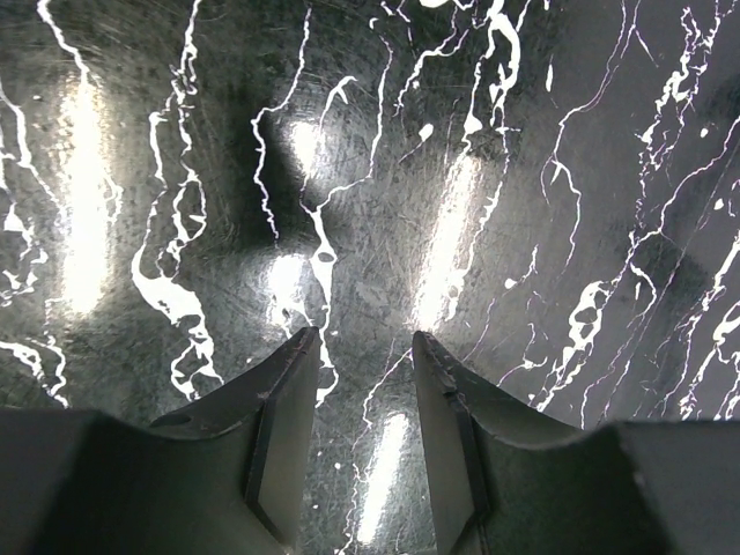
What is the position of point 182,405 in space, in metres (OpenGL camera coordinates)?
(-0.084, -0.055, -0.198)

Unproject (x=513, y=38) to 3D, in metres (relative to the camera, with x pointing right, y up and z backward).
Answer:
(0.057, 0.097, -0.178)

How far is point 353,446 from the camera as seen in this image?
0.24m

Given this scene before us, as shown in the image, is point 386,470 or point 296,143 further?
point 386,470

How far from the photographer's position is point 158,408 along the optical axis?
0.20 m

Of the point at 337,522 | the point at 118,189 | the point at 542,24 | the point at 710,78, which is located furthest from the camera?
the point at 337,522

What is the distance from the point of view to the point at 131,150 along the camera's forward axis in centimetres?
15.2

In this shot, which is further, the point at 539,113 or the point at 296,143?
the point at 539,113

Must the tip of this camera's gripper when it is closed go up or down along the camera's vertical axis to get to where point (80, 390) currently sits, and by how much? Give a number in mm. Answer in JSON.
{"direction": "down", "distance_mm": 25}

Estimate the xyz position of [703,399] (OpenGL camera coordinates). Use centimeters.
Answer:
(24.7, -8.8, -33.2)

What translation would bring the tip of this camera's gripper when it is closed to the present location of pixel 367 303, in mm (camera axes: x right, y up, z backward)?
(0, 9, -57)

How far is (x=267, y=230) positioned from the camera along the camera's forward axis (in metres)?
0.18

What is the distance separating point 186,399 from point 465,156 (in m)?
0.16

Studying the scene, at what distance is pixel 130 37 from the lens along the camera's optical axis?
14.0 cm

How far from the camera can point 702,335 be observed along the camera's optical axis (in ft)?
0.98

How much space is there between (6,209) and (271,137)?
3.58 inches

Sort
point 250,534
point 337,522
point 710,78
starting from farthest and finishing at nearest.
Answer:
point 337,522
point 710,78
point 250,534

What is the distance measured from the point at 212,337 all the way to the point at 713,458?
18.2 cm

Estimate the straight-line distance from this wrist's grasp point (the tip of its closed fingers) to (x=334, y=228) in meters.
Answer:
0.06

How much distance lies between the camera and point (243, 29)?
14.8cm

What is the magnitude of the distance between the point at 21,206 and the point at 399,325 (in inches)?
6.07

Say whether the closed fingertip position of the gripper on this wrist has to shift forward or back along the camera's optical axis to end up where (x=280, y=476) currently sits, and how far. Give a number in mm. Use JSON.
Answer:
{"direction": "back", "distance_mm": 63}

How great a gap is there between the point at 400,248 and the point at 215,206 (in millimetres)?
79

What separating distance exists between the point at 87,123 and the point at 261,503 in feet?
0.45

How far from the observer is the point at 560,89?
19.3cm

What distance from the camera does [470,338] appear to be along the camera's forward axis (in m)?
0.23
